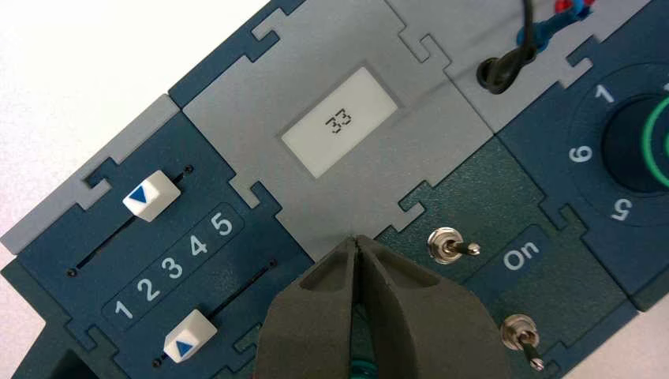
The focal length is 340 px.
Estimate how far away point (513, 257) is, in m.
0.156
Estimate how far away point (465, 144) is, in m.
0.153
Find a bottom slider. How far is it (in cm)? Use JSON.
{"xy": [189, 336], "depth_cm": 14.3}
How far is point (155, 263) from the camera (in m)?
0.152
